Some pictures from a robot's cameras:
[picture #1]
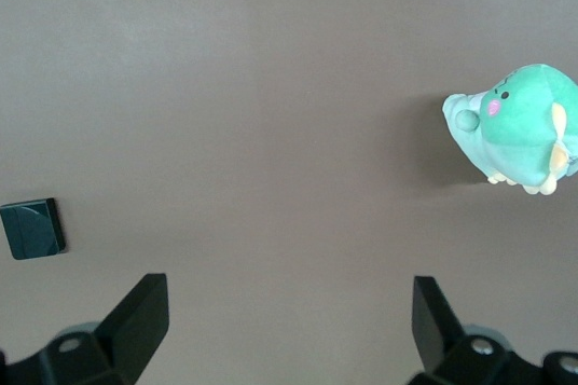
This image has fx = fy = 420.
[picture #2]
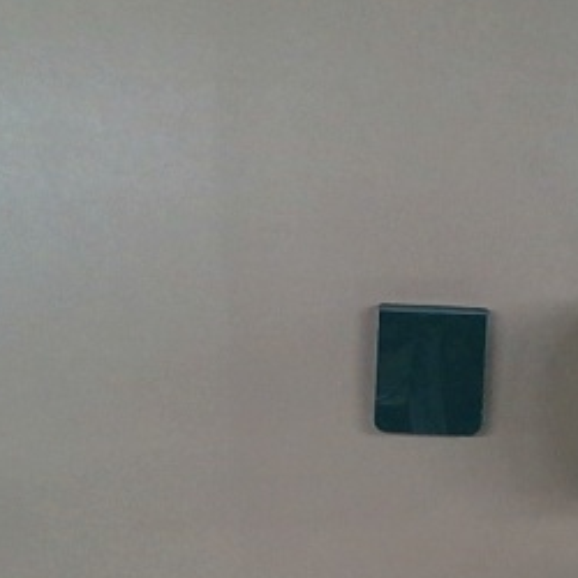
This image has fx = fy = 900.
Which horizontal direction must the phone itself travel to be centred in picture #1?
Right.
